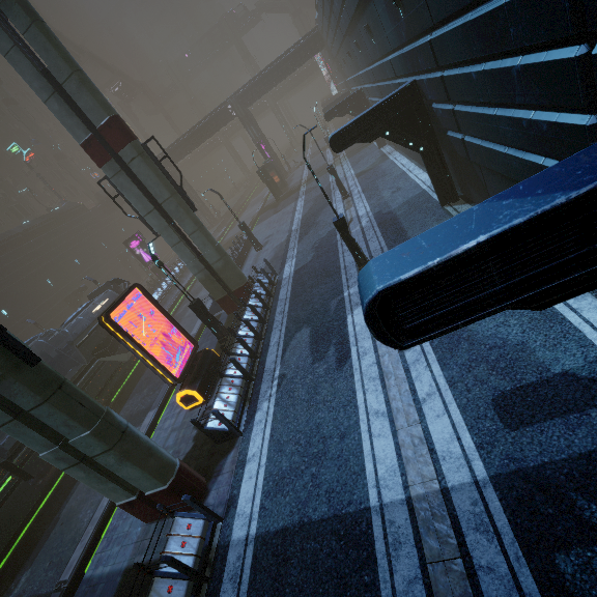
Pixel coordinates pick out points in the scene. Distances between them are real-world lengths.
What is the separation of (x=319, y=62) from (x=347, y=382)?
258 ft

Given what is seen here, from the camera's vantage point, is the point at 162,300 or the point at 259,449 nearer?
the point at 259,449

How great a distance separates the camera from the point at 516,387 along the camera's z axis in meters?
6.58

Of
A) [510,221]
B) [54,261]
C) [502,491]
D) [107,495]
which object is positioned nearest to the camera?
[510,221]

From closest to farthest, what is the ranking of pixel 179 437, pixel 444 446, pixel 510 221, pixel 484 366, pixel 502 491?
pixel 510 221 < pixel 502 491 < pixel 444 446 < pixel 484 366 < pixel 179 437

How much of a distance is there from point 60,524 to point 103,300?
14792 mm

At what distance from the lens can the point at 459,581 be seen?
4.77 metres

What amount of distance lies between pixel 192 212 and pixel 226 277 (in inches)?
138

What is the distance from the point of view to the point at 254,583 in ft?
21.1

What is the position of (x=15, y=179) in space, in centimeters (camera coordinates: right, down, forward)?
(-4917, -2049, 5839)

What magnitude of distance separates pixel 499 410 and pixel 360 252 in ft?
27.0

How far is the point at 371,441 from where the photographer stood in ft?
24.5

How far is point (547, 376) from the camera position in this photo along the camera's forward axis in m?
6.41

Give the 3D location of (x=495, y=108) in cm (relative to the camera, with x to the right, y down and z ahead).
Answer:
(441, -424, 754)

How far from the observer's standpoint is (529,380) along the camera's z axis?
6545 mm

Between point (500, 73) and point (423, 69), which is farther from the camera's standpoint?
point (423, 69)

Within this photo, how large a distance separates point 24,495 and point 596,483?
19931 millimetres

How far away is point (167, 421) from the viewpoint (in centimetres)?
1338

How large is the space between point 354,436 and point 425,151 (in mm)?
11302

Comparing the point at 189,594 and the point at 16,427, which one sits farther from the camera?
the point at 16,427

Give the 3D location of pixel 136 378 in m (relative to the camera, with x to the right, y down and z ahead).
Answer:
(-11.10, 5.53, 22.57)

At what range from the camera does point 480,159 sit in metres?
9.66

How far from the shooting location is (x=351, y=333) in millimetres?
11040
